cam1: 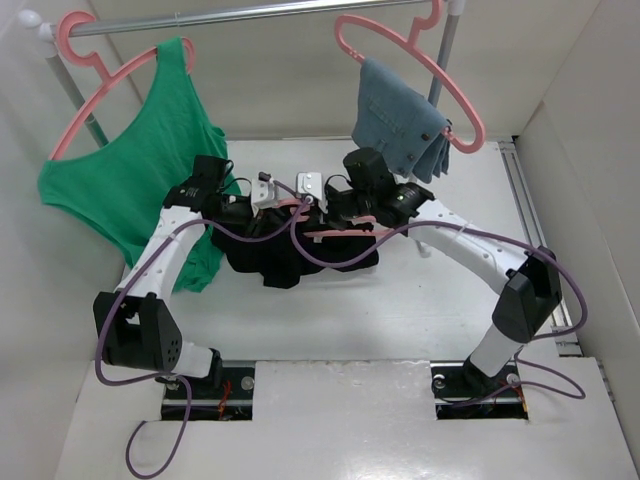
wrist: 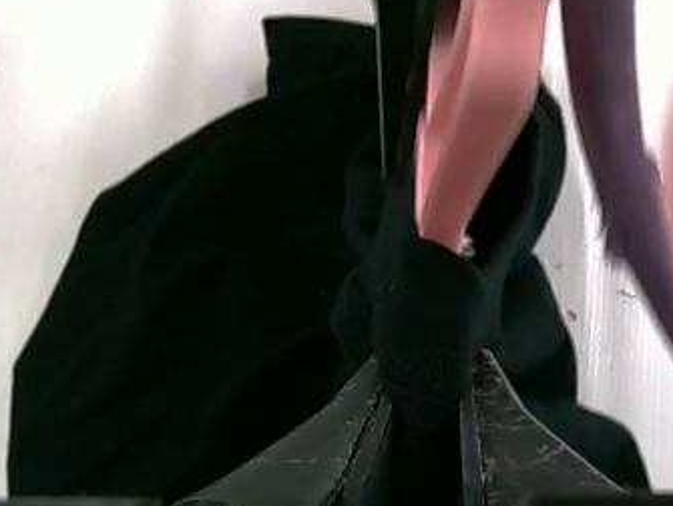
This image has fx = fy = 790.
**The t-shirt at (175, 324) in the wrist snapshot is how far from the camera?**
around 34.7 cm

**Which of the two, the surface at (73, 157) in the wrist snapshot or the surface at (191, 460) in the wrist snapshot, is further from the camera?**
the surface at (73, 157) in the wrist snapshot

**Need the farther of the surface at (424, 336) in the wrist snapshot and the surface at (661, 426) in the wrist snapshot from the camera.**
the surface at (661, 426) in the wrist snapshot

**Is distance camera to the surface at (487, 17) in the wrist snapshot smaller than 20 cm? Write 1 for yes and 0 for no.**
1

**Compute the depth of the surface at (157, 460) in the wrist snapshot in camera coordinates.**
around 33.7 cm

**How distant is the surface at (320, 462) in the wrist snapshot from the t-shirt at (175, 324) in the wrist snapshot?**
around 26.6 cm

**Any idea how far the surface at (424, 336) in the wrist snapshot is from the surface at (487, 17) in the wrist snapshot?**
around 4.8 cm

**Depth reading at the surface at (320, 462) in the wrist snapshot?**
around 8.9 cm

